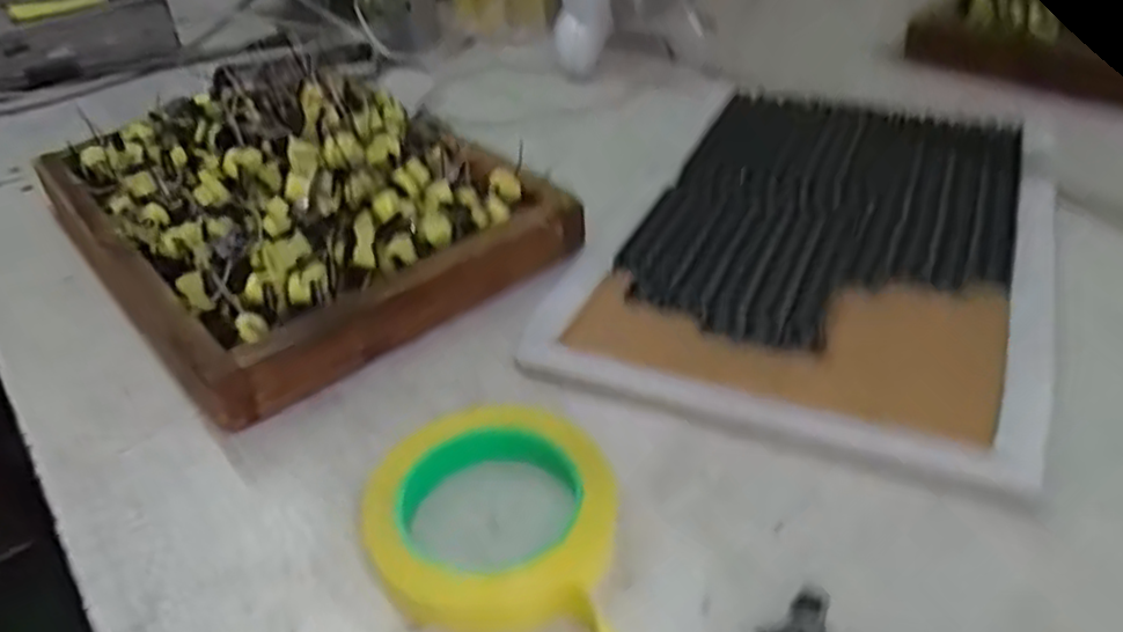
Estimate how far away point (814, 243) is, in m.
0.523
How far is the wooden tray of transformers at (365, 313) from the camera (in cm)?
54.8
